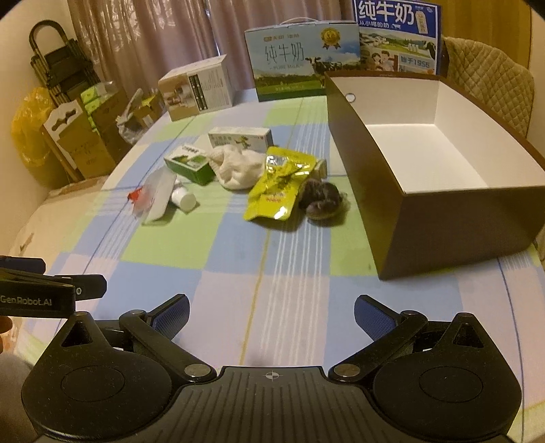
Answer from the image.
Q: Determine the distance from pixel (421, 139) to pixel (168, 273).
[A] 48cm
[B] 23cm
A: [A]
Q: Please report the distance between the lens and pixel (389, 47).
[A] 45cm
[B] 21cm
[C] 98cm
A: [A]
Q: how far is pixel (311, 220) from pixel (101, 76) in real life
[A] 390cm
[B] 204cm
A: [B]
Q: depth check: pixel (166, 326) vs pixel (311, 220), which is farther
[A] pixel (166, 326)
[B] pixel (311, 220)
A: [B]
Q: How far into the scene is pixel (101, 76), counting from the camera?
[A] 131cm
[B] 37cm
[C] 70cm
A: [A]
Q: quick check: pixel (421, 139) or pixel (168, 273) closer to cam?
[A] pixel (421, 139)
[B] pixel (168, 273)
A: [B]
